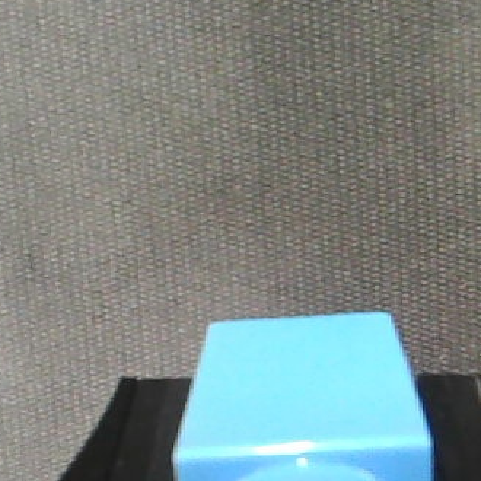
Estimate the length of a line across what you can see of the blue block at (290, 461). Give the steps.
Physical size ≈ 2.9 cm
Endpoints: (174, 461), (430, 461)
Size in the image = 430 − 174 = 256 px
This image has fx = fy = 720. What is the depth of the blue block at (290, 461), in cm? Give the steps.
Depth = focal length × physical size ÷ size in the image = 720 × 2.9 ÷ 256 = 8.2 cm
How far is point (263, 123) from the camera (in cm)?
18.0
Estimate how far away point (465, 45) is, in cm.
17.5
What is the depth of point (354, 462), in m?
0.082
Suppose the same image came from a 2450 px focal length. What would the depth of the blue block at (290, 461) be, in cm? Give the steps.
Depth = focal length × physical size ÷ size in the image = 2450 × 2.9 ÷ 256 = 27.8 cm
